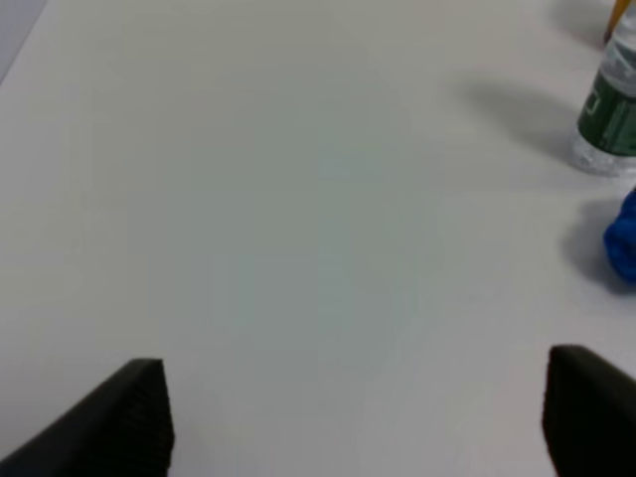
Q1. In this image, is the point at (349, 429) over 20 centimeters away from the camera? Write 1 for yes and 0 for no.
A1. 1

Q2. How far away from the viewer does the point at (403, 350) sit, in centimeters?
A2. Around 37.5 centimeters.

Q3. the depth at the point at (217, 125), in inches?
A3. The point at (217, 125) sits about 19.8 inches away.

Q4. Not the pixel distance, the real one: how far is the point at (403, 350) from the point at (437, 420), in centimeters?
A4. Around 4.7 centimeters, point to point.

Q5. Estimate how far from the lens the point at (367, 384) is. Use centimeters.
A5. The point at (367, 384) sits about 36.2 centimeters away.

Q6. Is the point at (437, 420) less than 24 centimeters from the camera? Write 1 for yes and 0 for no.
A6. 0

